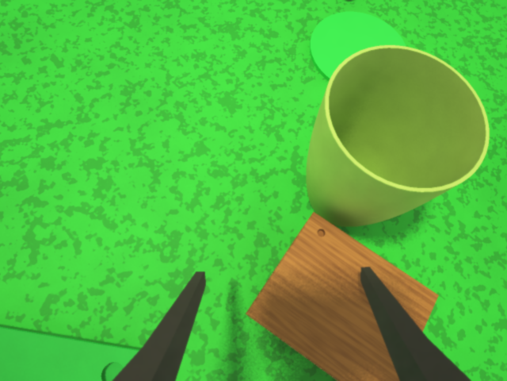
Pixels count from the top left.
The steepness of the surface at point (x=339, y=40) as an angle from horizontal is 0 degrees.
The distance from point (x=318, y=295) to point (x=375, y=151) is 11.4 centimetres.
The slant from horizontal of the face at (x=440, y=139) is 87 degrees.
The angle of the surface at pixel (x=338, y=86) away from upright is 1 degree.
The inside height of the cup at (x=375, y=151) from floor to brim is 9.9 centimetres.
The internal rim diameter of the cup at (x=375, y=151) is 7.2 centimetres.
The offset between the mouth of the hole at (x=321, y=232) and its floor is 0.4 centimetres.
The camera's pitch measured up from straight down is 21 degrees.
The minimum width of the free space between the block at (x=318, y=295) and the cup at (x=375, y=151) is 0.9 centimetres.
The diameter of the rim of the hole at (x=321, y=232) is 0.4 centimetres.
